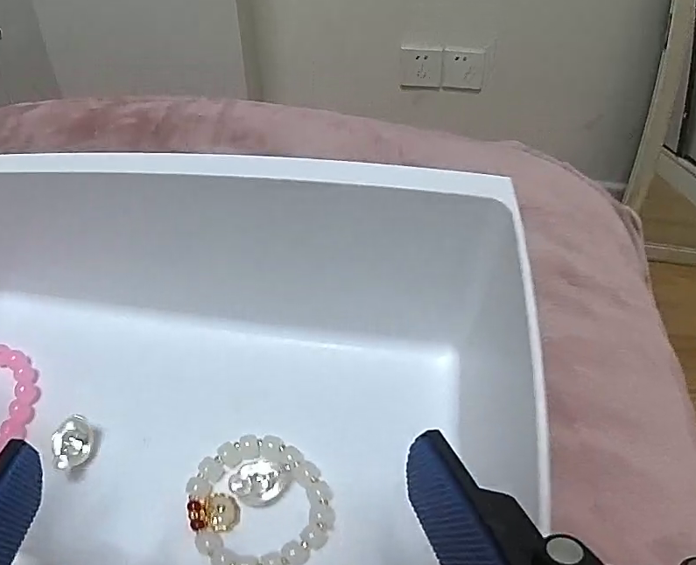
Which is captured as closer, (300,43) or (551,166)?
(551,166)

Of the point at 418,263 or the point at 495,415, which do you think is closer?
the point at 495,415

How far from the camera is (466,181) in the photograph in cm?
20.9

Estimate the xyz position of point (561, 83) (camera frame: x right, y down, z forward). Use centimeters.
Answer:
(48.3, -42.2, 105.3)

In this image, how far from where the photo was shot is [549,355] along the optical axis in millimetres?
257

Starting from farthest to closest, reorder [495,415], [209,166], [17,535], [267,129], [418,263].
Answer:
[267,129] > [418,263] > [209,166] > [495,415] > [17,535]

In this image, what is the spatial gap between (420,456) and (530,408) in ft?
0.171

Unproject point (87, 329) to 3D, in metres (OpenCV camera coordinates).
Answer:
(-0.142, 0.026, 0.271)

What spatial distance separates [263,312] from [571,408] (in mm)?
158

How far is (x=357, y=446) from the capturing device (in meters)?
0.238

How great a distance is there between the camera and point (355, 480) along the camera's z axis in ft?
0.745

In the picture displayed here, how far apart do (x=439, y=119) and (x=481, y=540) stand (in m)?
1.139

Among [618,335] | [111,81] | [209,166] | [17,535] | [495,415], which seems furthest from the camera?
[111,81]

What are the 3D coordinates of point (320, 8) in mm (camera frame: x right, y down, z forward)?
(-30, -529, 950)

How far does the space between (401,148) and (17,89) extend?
4.366 ft

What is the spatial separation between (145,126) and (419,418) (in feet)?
0.973

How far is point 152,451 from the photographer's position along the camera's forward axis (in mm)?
229

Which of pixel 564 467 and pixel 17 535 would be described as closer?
pixel 17 535

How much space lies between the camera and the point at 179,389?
0.252 m

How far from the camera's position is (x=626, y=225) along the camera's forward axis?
14.61 inches

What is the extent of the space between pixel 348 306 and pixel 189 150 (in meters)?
0.188

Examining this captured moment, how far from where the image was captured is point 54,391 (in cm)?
24.5

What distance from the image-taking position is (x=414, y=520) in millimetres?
216
